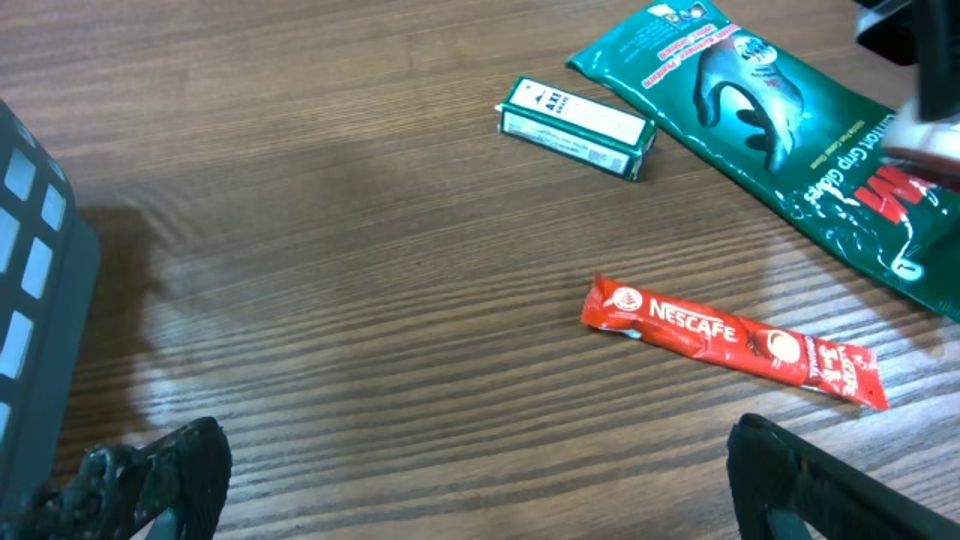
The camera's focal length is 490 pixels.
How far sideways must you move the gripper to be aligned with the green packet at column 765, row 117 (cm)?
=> right: 18.9 centimetres
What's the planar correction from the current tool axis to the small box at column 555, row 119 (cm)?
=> right: 4.5 centimetres; up: 2.4 centimetres
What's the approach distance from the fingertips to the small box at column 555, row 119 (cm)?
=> 24.1 centimetres
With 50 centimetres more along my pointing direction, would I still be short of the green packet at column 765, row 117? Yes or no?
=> no
